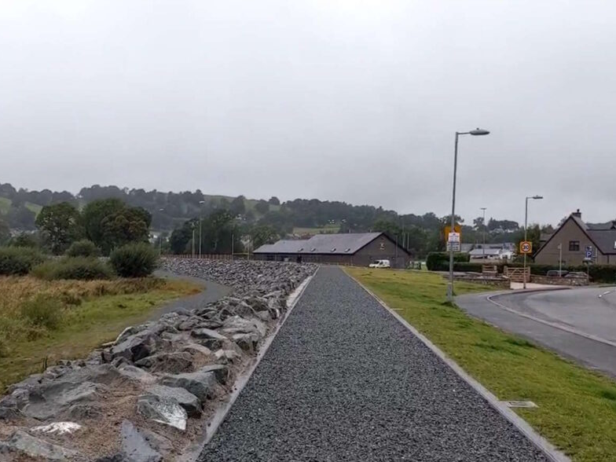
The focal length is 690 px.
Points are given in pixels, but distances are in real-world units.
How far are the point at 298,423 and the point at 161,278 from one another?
171 feet

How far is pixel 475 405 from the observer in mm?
7783

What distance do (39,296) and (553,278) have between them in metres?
47.0

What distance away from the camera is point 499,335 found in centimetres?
1771

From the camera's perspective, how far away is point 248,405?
24.4 feet

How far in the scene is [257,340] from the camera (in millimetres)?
12529

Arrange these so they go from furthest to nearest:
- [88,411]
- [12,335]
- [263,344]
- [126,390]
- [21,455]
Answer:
[12,335]
[263,344]
[126,390]
[88,411]
[21,455]

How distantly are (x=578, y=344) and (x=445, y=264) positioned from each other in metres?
59.0

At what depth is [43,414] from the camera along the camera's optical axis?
6576 mm

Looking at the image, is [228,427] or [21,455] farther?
[228,427]

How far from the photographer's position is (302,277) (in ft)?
137

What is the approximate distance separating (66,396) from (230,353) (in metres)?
3.55

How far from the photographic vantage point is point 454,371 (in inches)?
395

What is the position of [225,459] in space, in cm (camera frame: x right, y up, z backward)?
(-66, -184, -555)

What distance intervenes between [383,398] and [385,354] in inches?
140

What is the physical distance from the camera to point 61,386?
25.4 feet

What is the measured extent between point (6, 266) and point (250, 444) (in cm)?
5293

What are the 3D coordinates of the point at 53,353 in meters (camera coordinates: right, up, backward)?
(-7.03, -3.39, -18.87)

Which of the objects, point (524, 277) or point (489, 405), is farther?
point (524, 277)

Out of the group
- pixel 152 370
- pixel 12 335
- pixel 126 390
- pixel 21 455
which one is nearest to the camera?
pixel 21 455

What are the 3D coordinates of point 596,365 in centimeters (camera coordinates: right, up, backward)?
(585, -273, -1414)

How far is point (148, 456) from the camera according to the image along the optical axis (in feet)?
17.4

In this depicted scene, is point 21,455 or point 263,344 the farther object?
point 263,344
